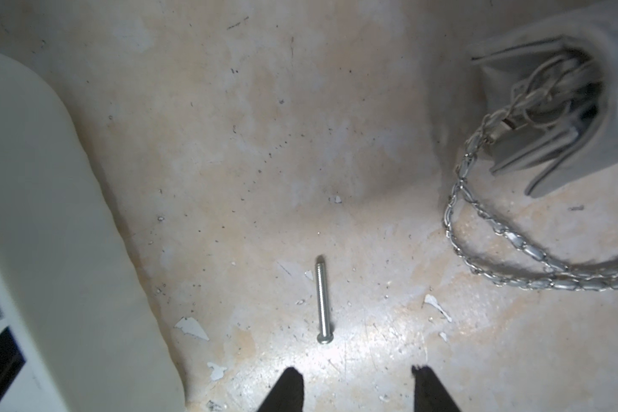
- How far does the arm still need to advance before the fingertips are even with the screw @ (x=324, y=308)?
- 62 mm
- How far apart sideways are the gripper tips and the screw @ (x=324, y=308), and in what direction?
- 11 mm left
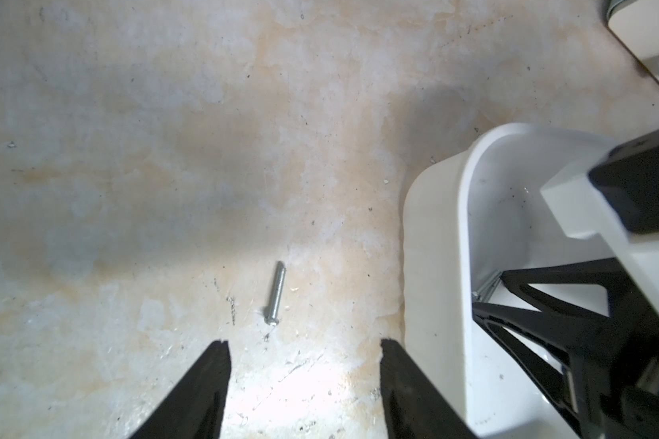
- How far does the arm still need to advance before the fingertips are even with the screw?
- 59 mm
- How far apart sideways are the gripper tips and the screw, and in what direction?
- 25 mm left
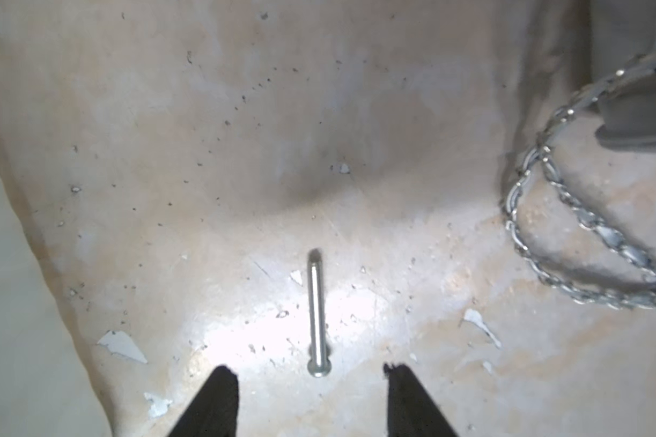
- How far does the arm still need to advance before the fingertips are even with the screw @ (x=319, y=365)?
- 37 mm
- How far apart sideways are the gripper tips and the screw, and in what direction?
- 10 mm right
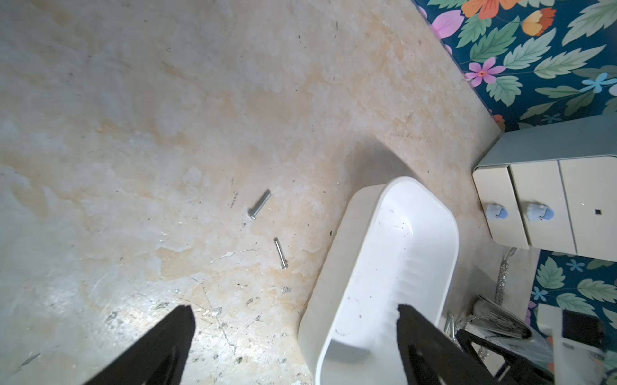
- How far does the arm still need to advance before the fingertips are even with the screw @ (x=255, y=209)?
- 139 mm
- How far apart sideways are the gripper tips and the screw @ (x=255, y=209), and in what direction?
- 49 mm left
